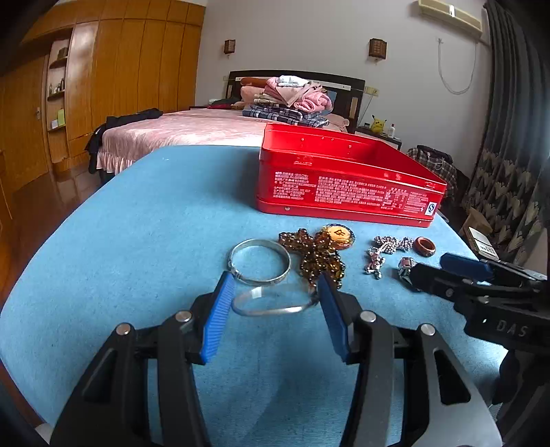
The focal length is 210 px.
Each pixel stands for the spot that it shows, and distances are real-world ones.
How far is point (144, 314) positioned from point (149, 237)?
0.086 m

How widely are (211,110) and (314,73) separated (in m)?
1.302

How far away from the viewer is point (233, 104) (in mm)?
2231

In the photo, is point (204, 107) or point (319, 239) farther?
point (204, 107)

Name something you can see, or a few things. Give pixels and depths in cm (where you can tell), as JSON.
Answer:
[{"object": "wooden wardrobe", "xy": [120, 69]}, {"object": "wider silver bangle", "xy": [260, 261]}, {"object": "blue table", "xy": [154, 240], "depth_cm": 17.0}, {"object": "thin silver bangle", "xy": [271, 309]}, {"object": "amber pendant", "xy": [319, 254], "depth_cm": 16.5}]

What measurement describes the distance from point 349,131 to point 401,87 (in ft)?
2.851

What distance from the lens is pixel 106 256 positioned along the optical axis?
143 mm

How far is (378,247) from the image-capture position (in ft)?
0.649

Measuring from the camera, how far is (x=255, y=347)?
10.6cm

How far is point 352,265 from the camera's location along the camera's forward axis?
0.567 ft

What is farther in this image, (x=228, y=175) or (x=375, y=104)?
(x=375, y=104)

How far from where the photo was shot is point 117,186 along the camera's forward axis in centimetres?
25.4

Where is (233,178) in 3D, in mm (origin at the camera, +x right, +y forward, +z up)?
(-62, 298, 68)

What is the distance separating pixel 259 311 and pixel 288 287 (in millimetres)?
29

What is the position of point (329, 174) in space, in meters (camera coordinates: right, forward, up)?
(0.053, 0.202, 0.051)

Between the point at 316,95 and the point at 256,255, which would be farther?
the point at 316,95

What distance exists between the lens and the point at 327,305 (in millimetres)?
96

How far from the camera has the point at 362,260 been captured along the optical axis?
179 mm
